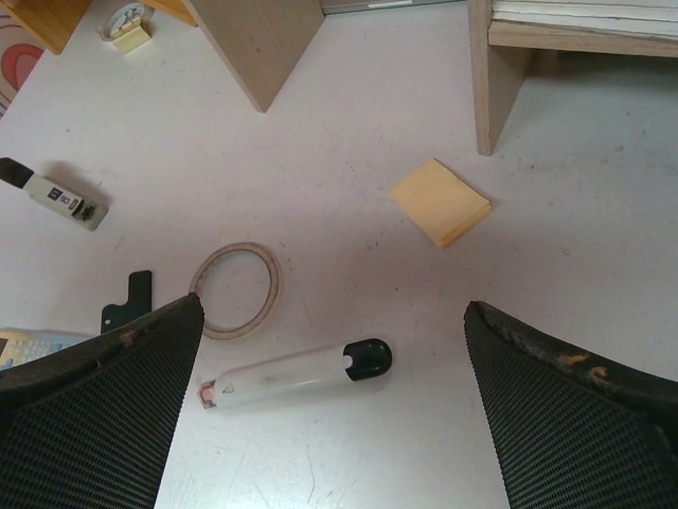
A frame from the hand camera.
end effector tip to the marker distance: 0.182 m
